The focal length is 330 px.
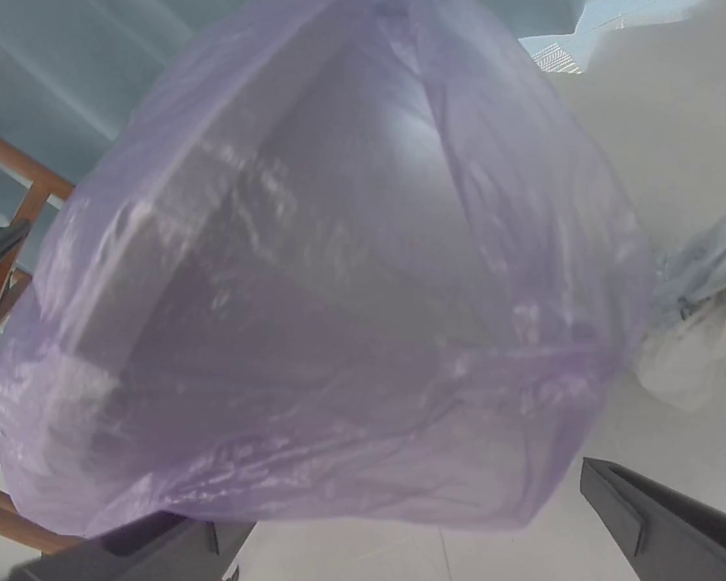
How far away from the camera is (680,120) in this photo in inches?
7.98

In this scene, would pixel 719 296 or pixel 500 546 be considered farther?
pixel 500 546

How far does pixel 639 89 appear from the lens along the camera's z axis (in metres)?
0.25

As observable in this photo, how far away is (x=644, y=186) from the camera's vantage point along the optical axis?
211 millimetres

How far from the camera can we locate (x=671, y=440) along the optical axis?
134mm

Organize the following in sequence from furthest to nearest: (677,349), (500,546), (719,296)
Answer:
1. (500,546)
2. (677,349)
3. (719,296)

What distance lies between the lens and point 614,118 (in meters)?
0.26

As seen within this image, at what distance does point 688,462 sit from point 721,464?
0.02 meters

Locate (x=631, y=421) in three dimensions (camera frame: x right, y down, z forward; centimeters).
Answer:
(16.4, 8.2, 15.6)

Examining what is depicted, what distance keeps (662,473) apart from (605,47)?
49.3 cm

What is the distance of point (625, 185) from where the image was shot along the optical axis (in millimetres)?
229

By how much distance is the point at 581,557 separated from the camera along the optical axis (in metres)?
0.14

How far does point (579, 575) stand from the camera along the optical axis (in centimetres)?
13.3

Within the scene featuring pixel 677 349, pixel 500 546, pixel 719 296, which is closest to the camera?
pixel 719 296

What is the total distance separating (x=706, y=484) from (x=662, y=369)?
0.253 ft

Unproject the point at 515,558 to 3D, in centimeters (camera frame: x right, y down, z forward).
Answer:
(9.3, 17.7, 16.6)

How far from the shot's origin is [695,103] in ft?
0.65

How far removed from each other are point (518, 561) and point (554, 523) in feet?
0.12

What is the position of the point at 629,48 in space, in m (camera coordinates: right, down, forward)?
(0.319, -0.321, 0.286)

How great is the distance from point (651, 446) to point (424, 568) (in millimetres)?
183

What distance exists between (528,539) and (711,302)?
183 millimetres

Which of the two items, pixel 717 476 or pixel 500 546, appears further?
pixel 500 546
